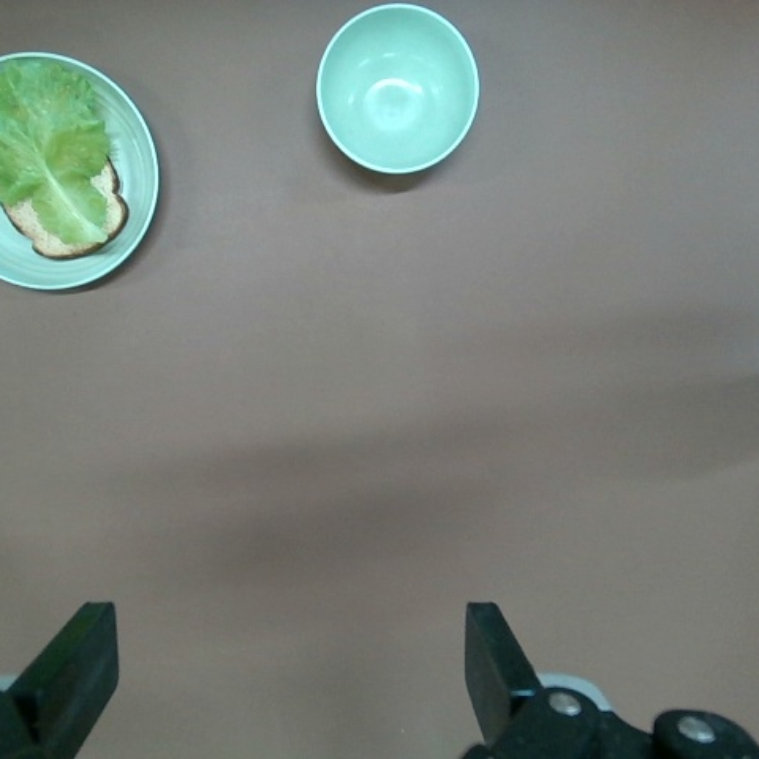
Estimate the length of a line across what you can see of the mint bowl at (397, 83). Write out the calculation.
Actual size ≈ 13.6 cm
Edges: (317, 88), (478, 88)
Size in pixels = 478 - 317 = 161 px
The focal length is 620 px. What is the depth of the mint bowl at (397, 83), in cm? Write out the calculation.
Depth = focal length * actual size / size in pixels = 620 * 13.6 / 161 = 52.4 cm
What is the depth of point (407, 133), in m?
0.548
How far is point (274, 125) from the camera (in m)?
0.554
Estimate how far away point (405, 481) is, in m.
0.603
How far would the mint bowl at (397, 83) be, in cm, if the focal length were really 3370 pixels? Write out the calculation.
Depth = focal length * actual size / size in pixels = 3370 * 13.6 / 161 = 284.7 cm
